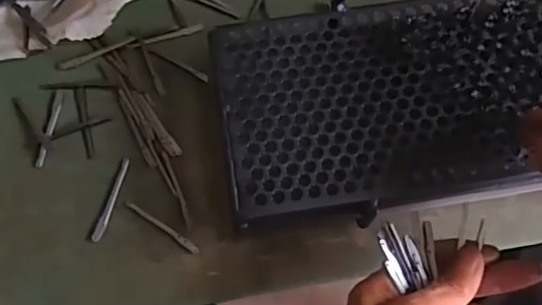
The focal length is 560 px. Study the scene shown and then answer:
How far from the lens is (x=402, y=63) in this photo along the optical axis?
0.40 m

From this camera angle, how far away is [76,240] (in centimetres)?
42.9

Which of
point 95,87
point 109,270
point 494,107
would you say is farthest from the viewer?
point 95,87

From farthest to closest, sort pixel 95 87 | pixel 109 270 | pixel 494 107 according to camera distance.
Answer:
pixel 95 87
pixel 109 270
pixel 494 107

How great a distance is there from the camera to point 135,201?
1.439 ft

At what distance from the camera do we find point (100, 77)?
0.47 m

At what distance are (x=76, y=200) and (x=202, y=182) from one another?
9.8cm

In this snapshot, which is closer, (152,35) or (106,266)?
(106,266)

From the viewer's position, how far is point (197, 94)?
0.47 metres

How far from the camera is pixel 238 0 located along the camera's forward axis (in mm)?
496

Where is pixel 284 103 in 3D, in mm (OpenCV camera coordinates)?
(9, -34, 390)

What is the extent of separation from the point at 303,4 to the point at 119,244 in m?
0.25

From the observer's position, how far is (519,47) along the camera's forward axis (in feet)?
1.27

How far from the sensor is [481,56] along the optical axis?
15.39 inches

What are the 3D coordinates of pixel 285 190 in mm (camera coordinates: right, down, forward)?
(9, 25, 369)

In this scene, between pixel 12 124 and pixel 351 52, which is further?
pixel 12 124

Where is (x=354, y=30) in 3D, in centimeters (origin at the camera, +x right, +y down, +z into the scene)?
(6.1, -8.8, 40.8)

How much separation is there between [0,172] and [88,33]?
13.1 centimetres

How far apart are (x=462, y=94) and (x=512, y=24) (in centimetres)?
6.2

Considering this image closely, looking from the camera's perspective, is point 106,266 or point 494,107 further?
point 106,266

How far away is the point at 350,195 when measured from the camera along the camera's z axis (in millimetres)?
368

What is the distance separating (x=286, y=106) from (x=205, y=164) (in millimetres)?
95

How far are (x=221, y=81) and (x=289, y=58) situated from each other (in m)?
0.05
